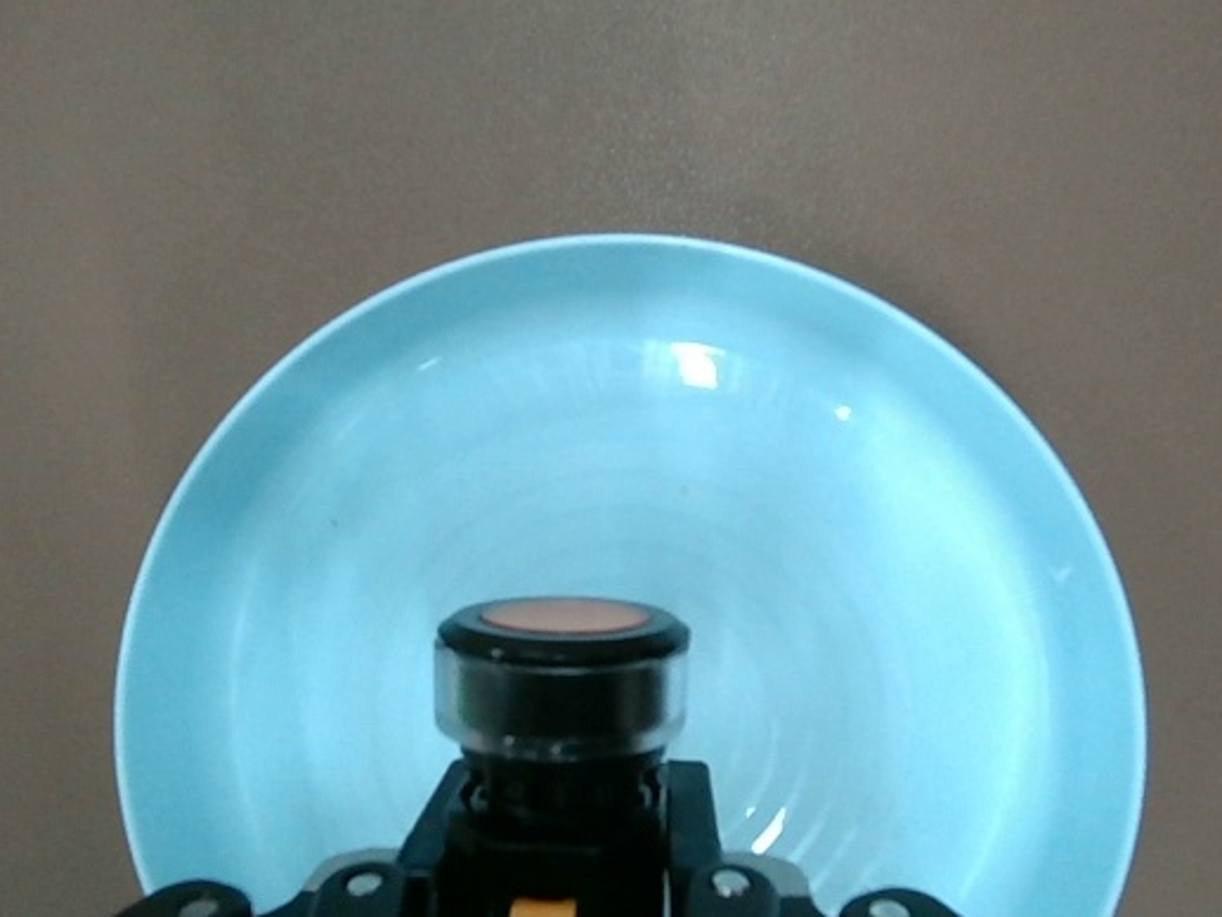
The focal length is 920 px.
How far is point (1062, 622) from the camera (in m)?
0.170
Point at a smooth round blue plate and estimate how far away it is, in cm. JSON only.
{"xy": [696, 428], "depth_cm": 17.1}
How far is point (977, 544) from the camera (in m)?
0.170
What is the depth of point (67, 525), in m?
0.184
